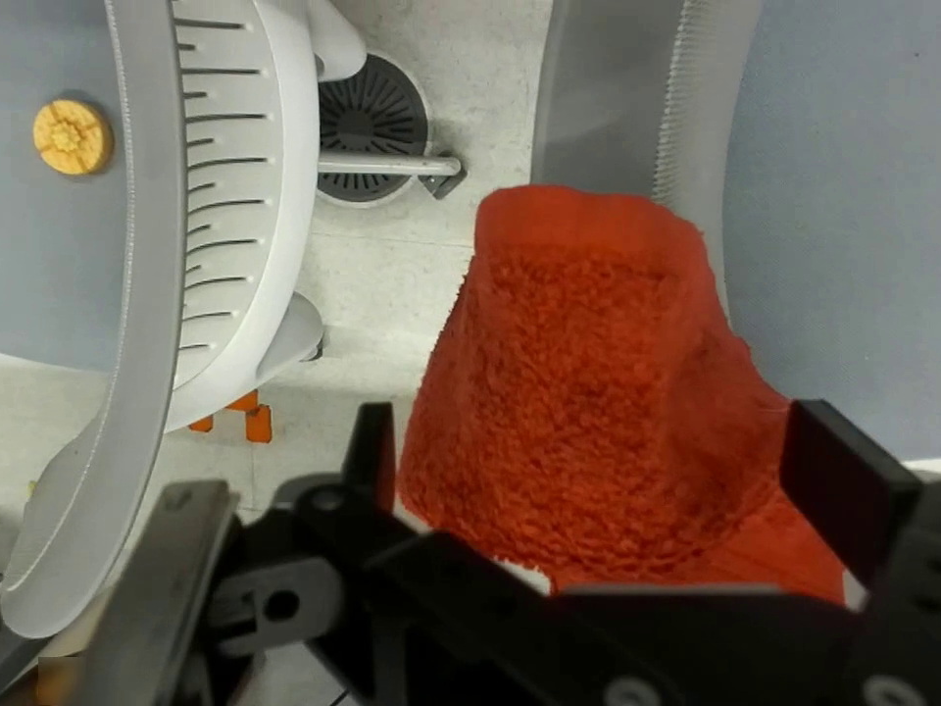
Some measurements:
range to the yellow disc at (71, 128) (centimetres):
70.4
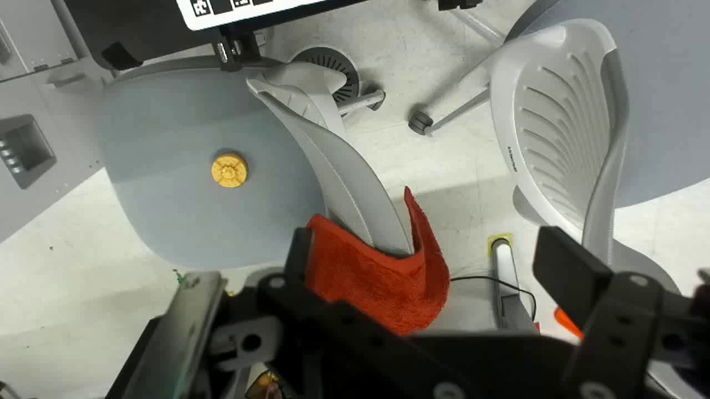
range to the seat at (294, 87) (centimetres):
70.2
